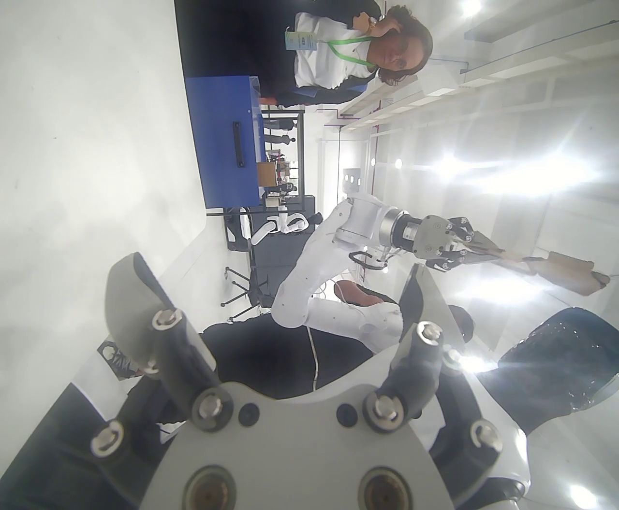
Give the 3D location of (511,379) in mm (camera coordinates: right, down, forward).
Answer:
(407, 242, 417)

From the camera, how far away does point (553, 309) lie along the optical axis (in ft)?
8.343

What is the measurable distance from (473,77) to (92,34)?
4868 millimetres

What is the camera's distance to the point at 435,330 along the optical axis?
3.15 inches

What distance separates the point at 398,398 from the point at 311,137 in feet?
24.435

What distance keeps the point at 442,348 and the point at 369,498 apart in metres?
0.051

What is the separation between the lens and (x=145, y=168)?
386mm

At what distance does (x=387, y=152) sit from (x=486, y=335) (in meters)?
4.948

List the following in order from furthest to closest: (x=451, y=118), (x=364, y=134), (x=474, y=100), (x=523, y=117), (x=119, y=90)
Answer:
(x=364, y=134)
(x=451, y=118)
(x=474, y=100)
(x=523, y=117)
(x=119, y=90)

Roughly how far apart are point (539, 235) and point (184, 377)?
451.3 cm

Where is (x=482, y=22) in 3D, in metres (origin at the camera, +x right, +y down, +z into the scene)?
(2.457, -3.145, 2.745)

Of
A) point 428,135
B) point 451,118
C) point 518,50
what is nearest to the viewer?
point 518,50

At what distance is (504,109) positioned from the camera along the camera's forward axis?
128.70 inches

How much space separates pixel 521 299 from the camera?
294.4 cm

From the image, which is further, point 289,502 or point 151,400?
point 151,400

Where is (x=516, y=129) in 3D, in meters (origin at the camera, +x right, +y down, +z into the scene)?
(3.186, -1.847, 3.175)

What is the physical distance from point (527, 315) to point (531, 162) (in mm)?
2119

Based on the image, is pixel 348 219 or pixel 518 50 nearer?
pixel 348 219

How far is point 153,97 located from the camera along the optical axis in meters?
0.414

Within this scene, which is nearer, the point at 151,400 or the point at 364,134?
the point at 151,400

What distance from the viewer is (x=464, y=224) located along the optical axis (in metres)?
0.349

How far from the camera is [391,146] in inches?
240.16

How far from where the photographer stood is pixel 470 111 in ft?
12.690
